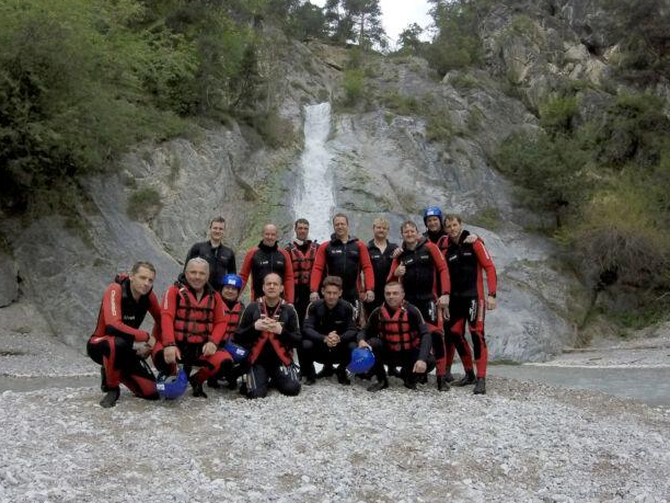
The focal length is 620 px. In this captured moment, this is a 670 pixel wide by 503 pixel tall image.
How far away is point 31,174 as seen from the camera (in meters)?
16.2

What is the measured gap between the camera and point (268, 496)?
4.75m

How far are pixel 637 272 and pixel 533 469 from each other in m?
20.0

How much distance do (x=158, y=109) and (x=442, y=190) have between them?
493 inches

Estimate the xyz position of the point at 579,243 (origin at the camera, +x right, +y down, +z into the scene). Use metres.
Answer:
(9.36, -0.29, 23.53)

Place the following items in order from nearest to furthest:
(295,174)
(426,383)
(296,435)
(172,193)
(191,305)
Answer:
1. (296,435)
2. (191,305)
3. (426,383)
4. (172,193)
5. (295,174)

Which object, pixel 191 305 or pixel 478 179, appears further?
pixel 478 179

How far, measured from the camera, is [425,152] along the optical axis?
2949 centimetres

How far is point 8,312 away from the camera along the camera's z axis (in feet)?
49.1

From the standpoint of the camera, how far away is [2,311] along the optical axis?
14904 mm

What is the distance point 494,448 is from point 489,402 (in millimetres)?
1843

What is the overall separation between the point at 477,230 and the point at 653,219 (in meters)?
6.97

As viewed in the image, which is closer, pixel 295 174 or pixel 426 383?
pixel 426 383

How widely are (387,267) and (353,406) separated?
2518mm

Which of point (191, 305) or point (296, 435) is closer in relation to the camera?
point (296, 435)

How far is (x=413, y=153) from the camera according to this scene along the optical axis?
29517 mm

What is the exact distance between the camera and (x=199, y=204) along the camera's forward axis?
21.8 m

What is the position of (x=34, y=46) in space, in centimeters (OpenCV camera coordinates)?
(-692, -472, 1441)

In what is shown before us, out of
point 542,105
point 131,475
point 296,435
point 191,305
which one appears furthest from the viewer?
point 542,105

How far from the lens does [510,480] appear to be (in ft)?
17.1

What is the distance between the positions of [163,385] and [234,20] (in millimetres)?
27975

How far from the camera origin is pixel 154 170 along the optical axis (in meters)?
21.4

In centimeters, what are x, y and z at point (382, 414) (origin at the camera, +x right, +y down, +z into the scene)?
(52, 179, 681)
